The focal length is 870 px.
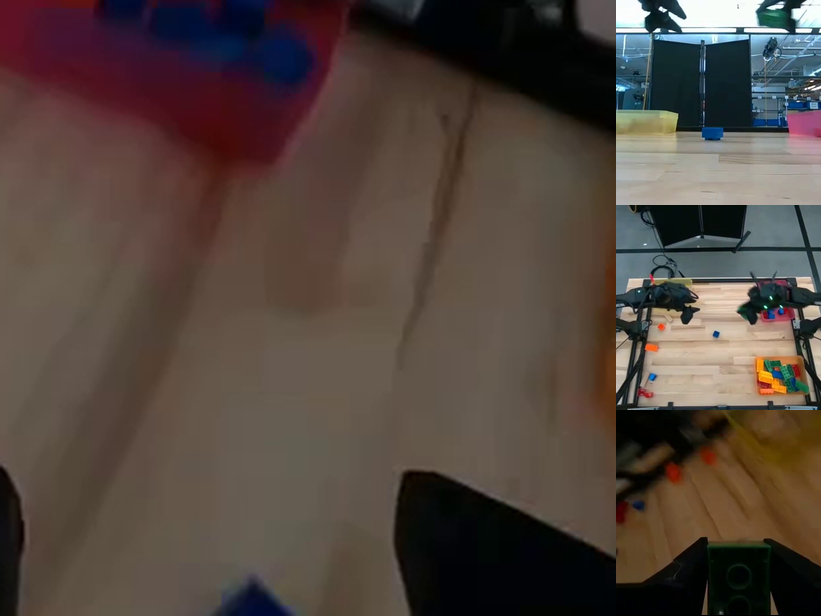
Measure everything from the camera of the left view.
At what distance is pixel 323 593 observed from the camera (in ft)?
1.290

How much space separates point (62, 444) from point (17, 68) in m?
0.248

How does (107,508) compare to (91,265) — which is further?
(91,265)

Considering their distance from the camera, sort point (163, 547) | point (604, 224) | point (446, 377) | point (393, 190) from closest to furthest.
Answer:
point (163, 547)
point (446, 377)
point (393, 190)
point (604, 224)

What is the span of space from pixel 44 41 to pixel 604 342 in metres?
0.369

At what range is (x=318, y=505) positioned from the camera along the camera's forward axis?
41.7cm

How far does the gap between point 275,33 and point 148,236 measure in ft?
0.493

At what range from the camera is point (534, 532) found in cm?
9.1

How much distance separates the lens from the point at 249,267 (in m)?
0.488

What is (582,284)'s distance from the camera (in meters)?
0.566

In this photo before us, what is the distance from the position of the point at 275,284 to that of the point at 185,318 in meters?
0.060

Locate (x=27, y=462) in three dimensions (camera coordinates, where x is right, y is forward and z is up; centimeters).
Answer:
(-12.8, 37.8, -7.1)

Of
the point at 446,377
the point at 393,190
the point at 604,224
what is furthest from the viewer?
the point at 604,224

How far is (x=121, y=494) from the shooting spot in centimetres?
38.6

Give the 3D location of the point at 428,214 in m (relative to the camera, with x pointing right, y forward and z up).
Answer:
(0.070, 0.558, 0.056)

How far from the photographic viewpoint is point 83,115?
51.3cm

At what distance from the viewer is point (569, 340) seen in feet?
1.755

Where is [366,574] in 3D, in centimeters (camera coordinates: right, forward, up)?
(2.6, 40.6, -12.4)

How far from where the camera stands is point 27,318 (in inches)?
16.57

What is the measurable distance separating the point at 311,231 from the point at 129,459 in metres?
0.188

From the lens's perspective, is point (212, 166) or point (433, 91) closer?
point (212, 166)

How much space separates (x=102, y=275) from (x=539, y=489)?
0.826 ft

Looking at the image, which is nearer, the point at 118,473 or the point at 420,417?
the point at 118,473
